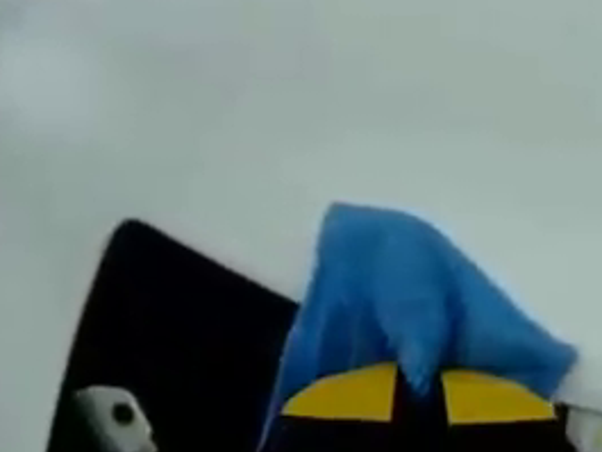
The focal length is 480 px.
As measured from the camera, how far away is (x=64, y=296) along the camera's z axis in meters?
0.23

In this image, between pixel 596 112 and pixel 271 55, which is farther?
pixel 271 55

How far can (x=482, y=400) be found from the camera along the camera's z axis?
0.09 meters

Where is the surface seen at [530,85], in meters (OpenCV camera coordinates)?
(0.077, -0.047, 0.143)

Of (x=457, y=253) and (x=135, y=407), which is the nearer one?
(x=457, y=253)

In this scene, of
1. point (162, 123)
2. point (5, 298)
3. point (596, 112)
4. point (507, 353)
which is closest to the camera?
point (507, 353)

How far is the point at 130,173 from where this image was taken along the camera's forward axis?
0.22m

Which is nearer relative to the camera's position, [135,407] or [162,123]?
[135,407]

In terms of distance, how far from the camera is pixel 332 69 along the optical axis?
18.4 cm

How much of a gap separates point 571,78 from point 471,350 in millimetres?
100

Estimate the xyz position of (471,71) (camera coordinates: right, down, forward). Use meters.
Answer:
(0.060, -0.054, 0.155)

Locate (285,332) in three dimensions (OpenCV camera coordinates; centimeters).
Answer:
(-0.6, 3.5, 15.6)

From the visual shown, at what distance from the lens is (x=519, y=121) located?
142mm

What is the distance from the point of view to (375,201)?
0.523 ft

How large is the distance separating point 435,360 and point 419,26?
130 mm

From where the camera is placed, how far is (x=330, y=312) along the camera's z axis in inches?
4.89

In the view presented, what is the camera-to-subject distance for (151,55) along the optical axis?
0.25 metres

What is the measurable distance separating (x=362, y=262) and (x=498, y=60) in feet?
0.30

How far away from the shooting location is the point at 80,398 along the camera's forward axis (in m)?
0.20

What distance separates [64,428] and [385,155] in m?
0.20

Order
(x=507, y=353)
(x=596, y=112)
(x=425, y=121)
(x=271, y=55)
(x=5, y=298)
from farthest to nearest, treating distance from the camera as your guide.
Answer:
(x=5, y=298)
(x=271, y=55)
(x=425, y=121)
(x=596, y=112)
(x=507, y=353)

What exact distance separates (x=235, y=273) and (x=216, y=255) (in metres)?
0.01
